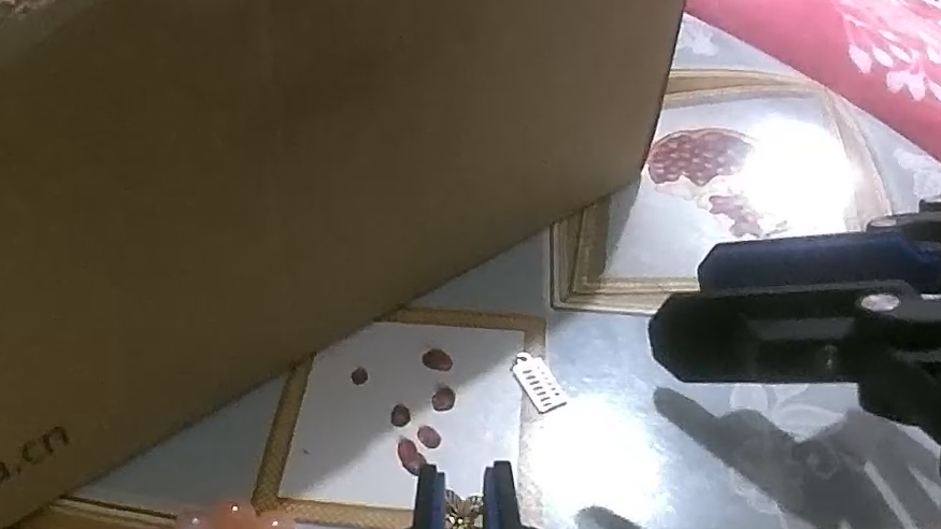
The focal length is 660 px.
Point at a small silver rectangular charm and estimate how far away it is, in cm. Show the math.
Location: (540, 383)
Edges: (518, 352), (554, 410)
Apparent size = sqrt((554 - 518)**2 + (410 - 352)**2) = 68 px
Real size ~ 1.8 cm
Distance = focal length * real size / apparent size = 660 * 1.8 / 68 = 17.5 cm
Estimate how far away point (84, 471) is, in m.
0.139
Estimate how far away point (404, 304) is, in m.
0.185
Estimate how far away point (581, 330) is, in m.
0.180
